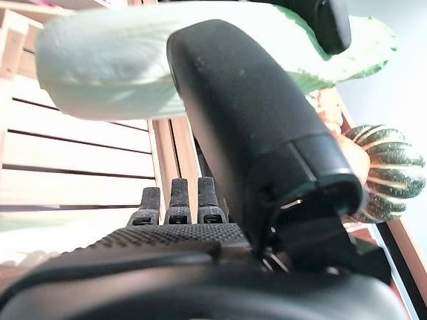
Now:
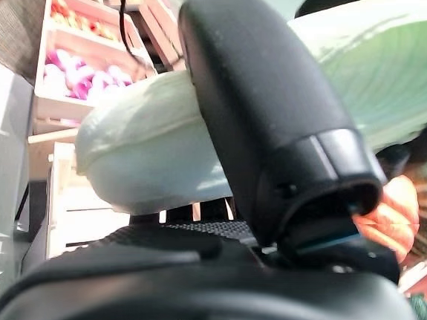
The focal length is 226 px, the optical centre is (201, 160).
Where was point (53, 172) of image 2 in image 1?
out of view
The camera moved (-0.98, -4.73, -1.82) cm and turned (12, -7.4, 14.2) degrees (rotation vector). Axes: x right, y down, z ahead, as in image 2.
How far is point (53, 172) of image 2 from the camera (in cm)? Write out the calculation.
Match in image 1: out of view, so can't triangulate
Depth by eye ≈ 41.4 cm
